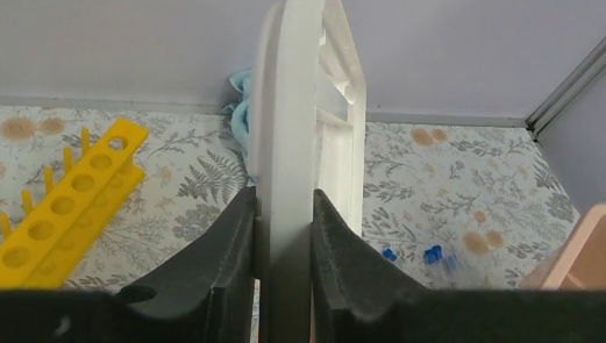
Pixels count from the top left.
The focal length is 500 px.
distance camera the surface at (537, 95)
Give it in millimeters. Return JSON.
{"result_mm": 944}
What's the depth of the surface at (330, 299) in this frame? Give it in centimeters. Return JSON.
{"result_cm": 7.3}
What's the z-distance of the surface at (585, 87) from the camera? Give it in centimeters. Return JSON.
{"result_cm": 91.1}
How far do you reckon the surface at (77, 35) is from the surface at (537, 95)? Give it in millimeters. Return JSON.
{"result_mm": 802}
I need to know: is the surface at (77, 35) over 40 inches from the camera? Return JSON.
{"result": false}
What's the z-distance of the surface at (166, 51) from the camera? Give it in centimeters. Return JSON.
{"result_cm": 65.3}
